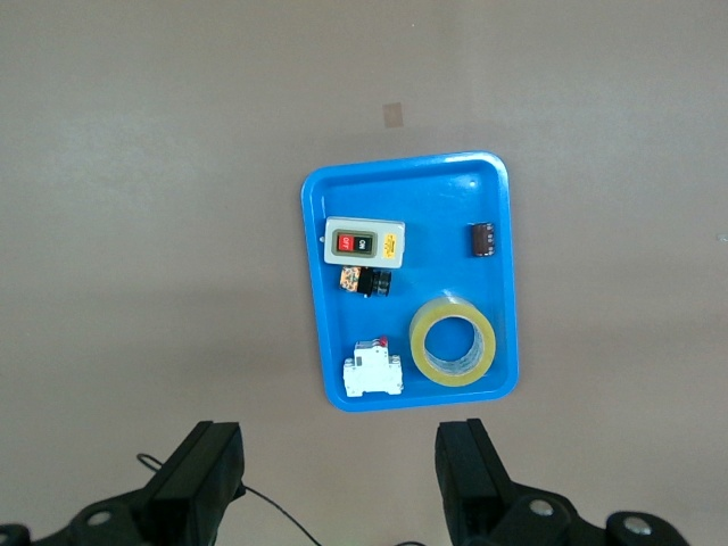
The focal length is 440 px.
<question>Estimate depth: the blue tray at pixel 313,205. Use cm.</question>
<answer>about 56.8 cm</answer>
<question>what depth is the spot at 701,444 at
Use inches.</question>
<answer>about 25.0 in</answer>
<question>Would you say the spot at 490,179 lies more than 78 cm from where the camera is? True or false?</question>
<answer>false</answer>
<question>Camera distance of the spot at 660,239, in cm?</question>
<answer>about 58.7 cm</answer>
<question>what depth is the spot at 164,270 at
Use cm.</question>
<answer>about 61.2 cm</answer>
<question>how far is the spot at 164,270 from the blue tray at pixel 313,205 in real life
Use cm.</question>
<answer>about 23.3 cm</answer>
